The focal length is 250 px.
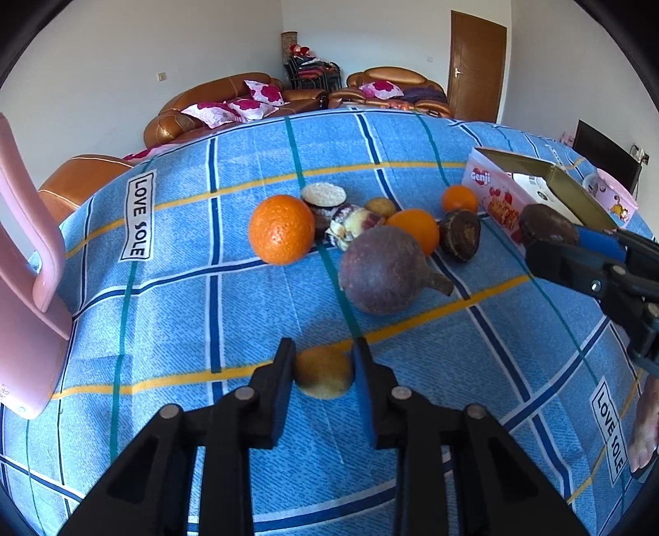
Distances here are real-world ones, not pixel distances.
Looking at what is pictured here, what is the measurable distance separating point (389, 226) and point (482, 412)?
0.321ft

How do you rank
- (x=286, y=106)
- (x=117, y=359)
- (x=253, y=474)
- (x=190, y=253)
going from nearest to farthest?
(x=253, y=474)
(x=117, y=359)
(x=190, y=253)
(x=286, y=106)

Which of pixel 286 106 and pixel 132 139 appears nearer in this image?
pixel 132 139

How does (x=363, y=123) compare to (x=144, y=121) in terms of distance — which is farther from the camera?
(x=144, y=121)

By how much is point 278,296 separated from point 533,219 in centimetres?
15.1

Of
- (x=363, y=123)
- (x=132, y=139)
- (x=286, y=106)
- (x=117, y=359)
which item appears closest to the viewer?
(x=117, y=359)

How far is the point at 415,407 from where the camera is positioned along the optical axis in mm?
70

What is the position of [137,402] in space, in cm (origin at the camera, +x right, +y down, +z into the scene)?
(-10.7, 7.0, 10.4)

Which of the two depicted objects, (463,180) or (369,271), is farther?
(463,180)

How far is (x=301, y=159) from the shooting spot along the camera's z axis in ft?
0.704

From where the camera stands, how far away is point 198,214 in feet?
0.639

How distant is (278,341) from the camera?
0.134 m

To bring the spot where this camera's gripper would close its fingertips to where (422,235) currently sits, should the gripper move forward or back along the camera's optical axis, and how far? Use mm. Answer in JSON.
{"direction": "forward", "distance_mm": 21}

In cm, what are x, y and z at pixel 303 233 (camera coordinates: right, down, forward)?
(-1.1, -2.9, 15.2)

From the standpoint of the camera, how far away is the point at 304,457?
0.304ft

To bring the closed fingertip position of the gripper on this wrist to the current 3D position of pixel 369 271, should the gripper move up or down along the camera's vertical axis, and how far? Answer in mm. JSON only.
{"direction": "up", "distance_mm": 39}

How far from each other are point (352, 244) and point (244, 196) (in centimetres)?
12.5

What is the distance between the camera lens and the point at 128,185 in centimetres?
18.6

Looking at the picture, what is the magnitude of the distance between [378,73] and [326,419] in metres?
3.962

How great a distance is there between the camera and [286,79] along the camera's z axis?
2.885 m

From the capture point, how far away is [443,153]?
23.8 centimetres

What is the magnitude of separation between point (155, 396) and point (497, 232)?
0.291 m

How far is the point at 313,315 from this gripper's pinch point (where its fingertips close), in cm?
2.2

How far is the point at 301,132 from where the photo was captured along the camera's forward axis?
0.718 ft

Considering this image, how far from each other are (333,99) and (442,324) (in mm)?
3368

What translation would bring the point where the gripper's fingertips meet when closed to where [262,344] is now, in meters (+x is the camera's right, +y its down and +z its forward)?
(-0.033, -0.001, 0.003)

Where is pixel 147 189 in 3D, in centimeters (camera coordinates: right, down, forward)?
(-17.0, -9.0, 19.0)
